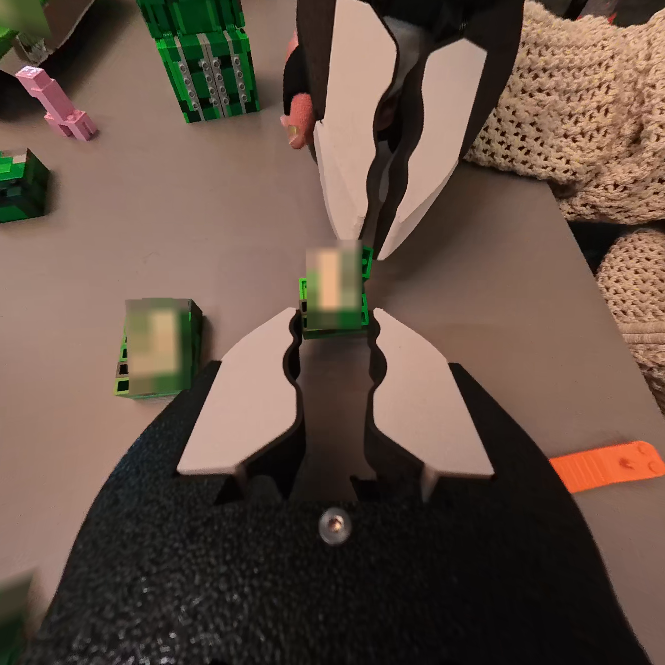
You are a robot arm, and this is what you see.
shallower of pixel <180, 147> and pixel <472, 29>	Pixel <472, 29>
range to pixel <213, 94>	230 millimeters
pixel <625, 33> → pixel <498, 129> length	95 millimeters
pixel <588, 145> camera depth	212 millimeters
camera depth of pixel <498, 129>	214 millimeters
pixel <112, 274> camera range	175 millimeters
